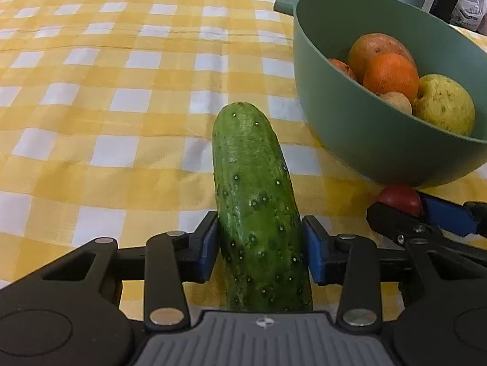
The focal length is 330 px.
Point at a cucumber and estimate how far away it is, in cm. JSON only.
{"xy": [266, 277], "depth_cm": 11.8}
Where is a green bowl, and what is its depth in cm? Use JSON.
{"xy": [389, 145], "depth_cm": 17.6}
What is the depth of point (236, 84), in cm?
27.4
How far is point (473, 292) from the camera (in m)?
0.060
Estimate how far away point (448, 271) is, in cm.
8.0
